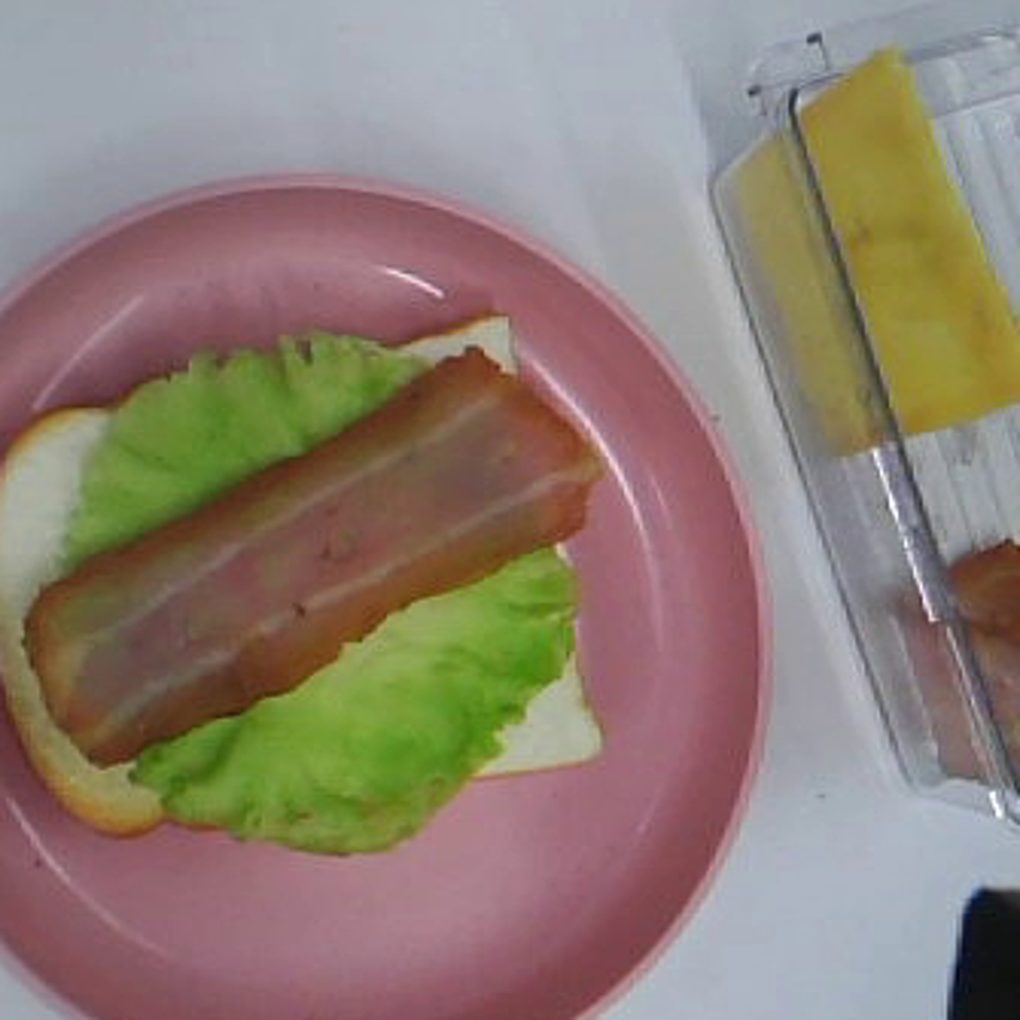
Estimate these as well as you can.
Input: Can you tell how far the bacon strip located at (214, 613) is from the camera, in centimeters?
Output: It's roughly 32.5 centimeters from the lens.
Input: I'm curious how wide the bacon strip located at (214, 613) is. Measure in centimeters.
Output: 4.2 centimeters wide.
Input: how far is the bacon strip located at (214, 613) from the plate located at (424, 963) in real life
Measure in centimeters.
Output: Straight line: 10.1 centimeters.
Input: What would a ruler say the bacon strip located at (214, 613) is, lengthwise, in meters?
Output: close to 0.132 meters
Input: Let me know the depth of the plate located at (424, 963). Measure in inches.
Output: Somewhere near 14.1 inches.
